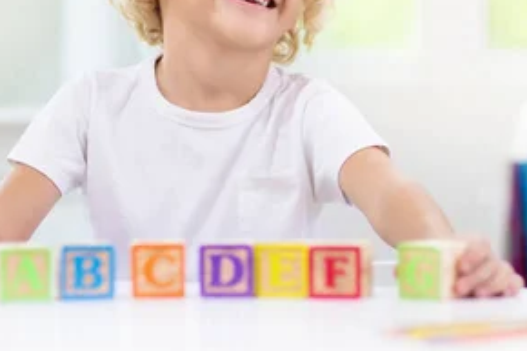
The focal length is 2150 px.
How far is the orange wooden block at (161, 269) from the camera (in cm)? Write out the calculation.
Edge pixels: (158, 241), (158, 297)
True size ≈ 4.3 cm
Size in the image = 297 - 241 = 56 px
Distance = focal length * true size / size in the image = 2150 * 4.3 / 56 = 165.1 cm
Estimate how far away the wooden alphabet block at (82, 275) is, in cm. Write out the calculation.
Edge pixels: (58, 272), (114, 272)
True size ≈ 4.2 cm
Size in the image = 114 - 58 = 56 px
Distance = focal length * true size / size in the image = 2150 * 4.2 / 56 = 161.2 cm
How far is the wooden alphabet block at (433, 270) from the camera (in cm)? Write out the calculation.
Edge pixels: (396, 248), (463, 248)
True size ≈ 5.0 cm
Size in the image = 463 - 396 = 67 px
Distance = focal length * true size / size in the image = 2150 * 5.0 / 67 = 160.4 cm
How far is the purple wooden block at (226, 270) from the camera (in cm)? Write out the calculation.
Edge pixels: (198, 270), (254, 270)
True size ≈ 4.2 cm
Size in the image = 254 - 198 = 56 px
Distance = focal length * true size / size in the image = 2150 * 4.2 / 56 = 161.2 cm
